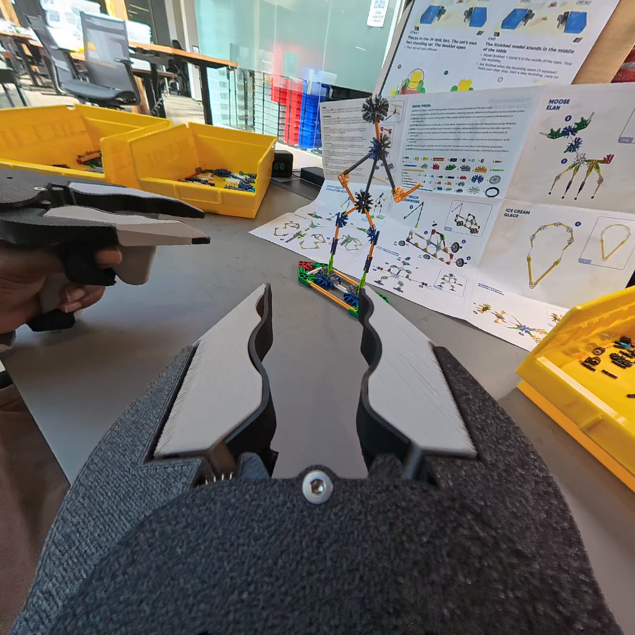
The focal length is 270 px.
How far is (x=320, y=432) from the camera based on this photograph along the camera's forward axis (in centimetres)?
21.9

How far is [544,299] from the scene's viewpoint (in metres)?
0.425

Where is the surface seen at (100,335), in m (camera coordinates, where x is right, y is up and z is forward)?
(-0.212, -0.018, 0.260)

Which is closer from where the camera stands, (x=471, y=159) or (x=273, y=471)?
(x=273, y=471)

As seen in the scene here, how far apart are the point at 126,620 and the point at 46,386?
26.3 cm

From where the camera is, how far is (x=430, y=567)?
0.138ft

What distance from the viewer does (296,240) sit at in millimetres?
473

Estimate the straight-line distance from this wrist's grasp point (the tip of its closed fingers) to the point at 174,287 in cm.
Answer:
25.3

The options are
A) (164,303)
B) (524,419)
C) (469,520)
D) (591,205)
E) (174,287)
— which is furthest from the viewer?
(591,205)

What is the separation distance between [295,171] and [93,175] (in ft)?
1.701

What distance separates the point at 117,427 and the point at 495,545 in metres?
0.084

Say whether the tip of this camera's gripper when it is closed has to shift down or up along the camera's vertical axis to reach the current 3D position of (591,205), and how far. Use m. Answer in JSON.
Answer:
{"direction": "up", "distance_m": 0.146}

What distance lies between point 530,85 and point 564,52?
47 millimetres

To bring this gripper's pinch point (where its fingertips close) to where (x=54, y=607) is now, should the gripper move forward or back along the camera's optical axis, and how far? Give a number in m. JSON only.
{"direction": "back", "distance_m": 0.112}

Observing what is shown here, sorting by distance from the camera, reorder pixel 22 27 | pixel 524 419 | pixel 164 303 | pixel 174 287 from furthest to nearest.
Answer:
pixel 22 27 → pixel 174 287 → pixel 164 303 → pixel 524 419

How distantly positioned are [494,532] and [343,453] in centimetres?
17.7

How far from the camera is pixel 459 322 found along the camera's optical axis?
1.189 feet

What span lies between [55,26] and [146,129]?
18.422 ft

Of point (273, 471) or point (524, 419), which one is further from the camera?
point (524, 419)

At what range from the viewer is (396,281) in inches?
16.50

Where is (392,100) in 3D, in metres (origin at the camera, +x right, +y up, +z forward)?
(0.130, 0.376, 0.463)

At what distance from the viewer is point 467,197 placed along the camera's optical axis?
0.457 metres

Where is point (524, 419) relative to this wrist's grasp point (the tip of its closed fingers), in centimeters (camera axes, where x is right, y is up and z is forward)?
(20.0, -11.3, 10.5)

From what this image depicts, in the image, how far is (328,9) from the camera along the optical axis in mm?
3378

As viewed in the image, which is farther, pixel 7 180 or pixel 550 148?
pixel 550 148

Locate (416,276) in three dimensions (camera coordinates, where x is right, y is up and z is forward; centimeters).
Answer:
(16.4, 6.8, 44.2)

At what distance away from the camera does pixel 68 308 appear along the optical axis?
0.766 ft
